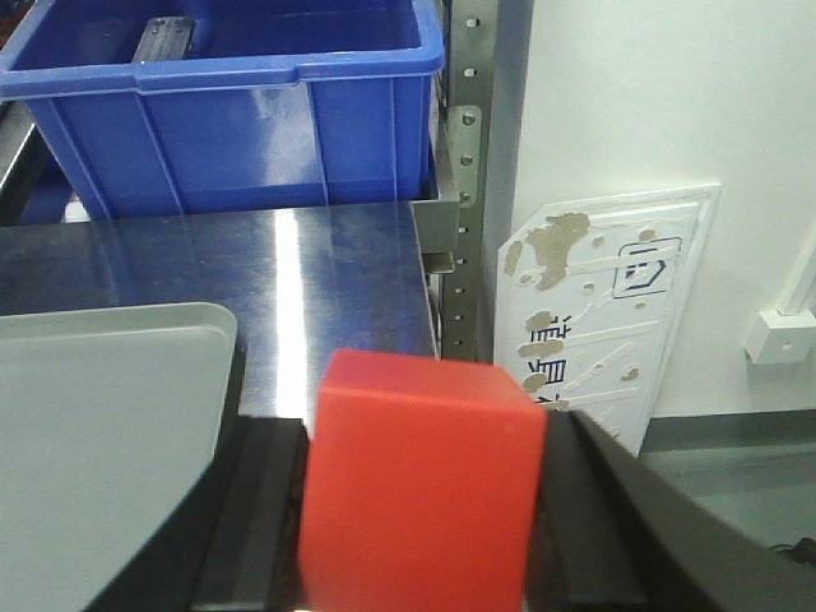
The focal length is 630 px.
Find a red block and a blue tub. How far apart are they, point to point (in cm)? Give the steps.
Red block: pixel (423, 471), depth ≈ 8.6 cm
Blue tub: pixel (296, 105), depth ≈ 51.2 cm
Difference across the image ≈ 19.5 cm
Depth difference = 51.2 - 8.6 = 42.6 cm
Distance = √(difference across the image² + depth difference²) = √(19.5² + 42.6²) = 46.9 cm
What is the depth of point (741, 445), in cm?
133.6
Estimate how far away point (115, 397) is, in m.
0.42
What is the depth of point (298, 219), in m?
0.57
